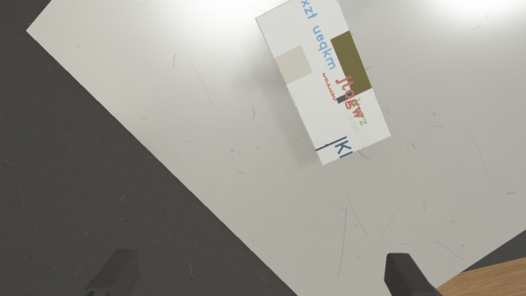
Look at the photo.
sideways + vertical offset from gripper axis to the box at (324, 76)
Use centimeters. Roughly is fine. Answer in a sentence. -> The sideways and vertical offset from the gripper's axis to the box is 4 centimetres to the right and 4 centimetres up.
Is point (457, 191) leftward or rightward of the gripper? Tell me briefly. -> Point (457, 191) is positioned to the gripper's right.
up/down in my cam frame to face point (243, 85)
Answer in a sentence. -> Seen from the hand camera, aiming at point (243, 85) calls for a shift up.
